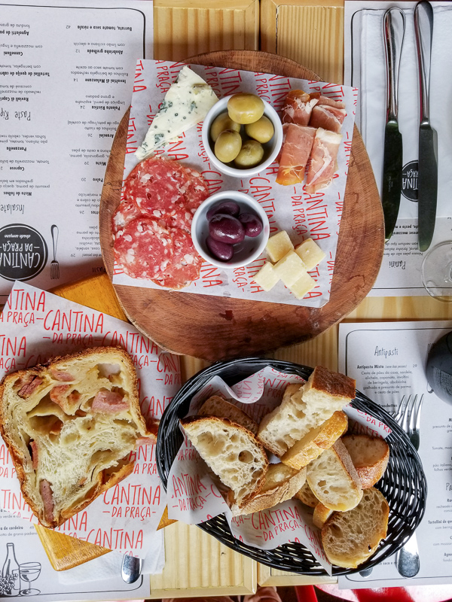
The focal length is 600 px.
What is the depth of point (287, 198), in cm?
57.9
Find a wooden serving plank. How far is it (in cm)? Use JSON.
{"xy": [237, 314], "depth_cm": 58.8}
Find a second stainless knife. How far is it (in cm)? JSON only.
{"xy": [392, 123], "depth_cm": 61.0}
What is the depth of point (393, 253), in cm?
62.4
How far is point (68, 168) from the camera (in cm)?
61.0
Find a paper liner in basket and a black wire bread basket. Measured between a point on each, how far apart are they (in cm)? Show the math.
Paper liner in basket: at (206, 493), depth ≈ 56.2 cm
Black wire bread basket: at (294, 554), depth ≈ 57.4 cm
Offset across the image ≈ 10.4 cm
Depth offset = 57.4 - 56.2 = 1.2 cm
Distance = √(offset across the image² + depth offset²) = √(10.4² + 1.2²) = 10.5 cm
